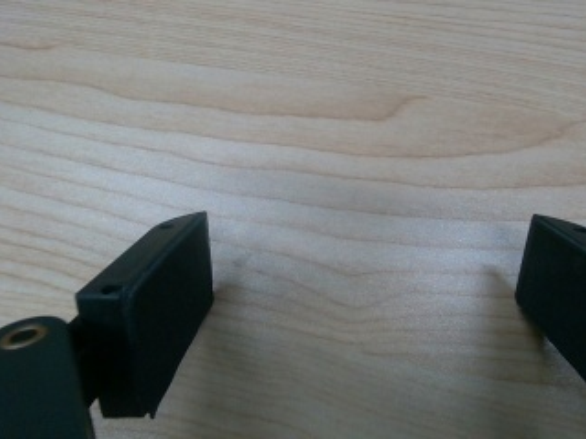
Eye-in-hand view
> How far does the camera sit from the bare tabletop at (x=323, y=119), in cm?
Roughly 12.8 centimeters from the viewpoint.
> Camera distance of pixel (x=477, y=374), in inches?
About 3.5 inches from the camera.
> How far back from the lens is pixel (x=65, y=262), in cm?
11.2 centimeters, roughly.
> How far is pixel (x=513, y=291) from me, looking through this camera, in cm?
Estimated at 9.7 centimeters.
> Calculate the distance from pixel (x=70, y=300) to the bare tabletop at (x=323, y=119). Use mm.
Straight line: 88 millimeters.
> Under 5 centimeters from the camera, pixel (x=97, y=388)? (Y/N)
N
